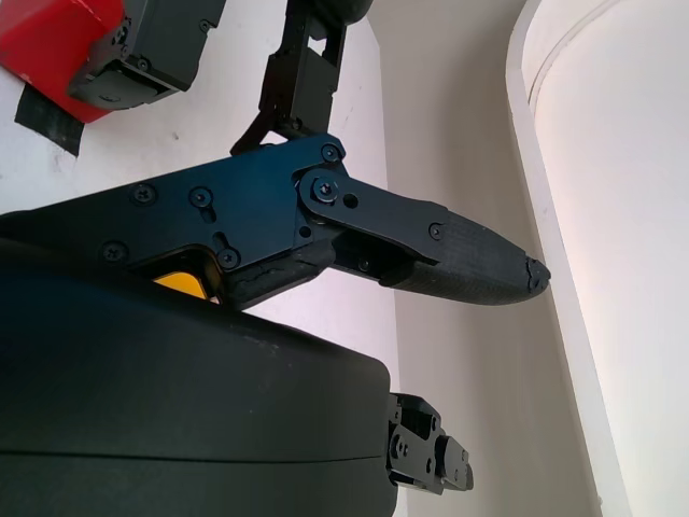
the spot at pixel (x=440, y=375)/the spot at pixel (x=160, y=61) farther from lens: the spot at pixel (x=440, y=375)
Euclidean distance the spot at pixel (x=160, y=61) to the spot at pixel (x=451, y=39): 1070 mm
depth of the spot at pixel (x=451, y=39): 1062 mm
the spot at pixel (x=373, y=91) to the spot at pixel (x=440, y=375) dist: 554 mm
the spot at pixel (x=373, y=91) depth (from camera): 827 mm
